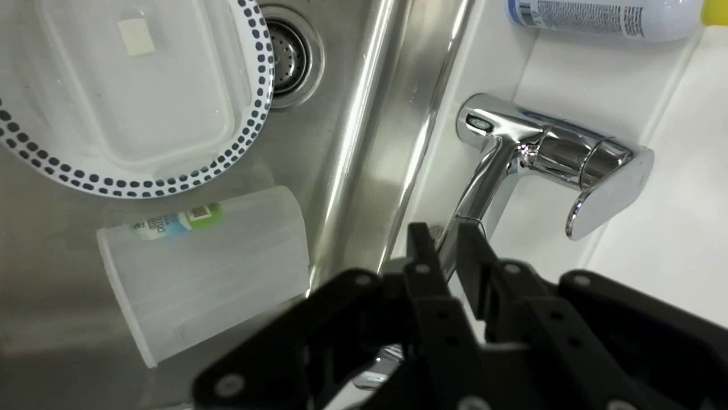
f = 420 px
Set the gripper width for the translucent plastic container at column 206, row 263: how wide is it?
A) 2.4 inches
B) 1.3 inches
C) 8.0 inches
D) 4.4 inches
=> C
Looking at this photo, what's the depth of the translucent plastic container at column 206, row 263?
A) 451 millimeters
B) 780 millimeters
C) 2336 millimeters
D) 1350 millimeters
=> A
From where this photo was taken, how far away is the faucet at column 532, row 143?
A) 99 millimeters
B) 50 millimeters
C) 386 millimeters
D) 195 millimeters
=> C
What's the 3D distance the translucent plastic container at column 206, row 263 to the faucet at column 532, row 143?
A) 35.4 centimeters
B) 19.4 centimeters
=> A
